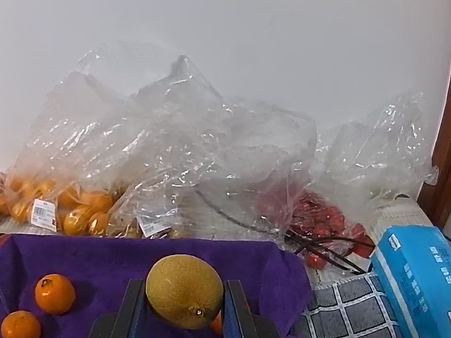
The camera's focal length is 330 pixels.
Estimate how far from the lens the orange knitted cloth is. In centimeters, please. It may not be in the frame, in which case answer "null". null
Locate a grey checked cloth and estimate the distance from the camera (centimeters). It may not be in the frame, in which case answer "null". (382, 324), 27.6 centimetres
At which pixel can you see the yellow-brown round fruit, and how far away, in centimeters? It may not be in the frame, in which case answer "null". (185, 292), 10.6 centimetres
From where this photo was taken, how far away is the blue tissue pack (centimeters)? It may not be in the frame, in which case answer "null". roughly 23.6 centimetres
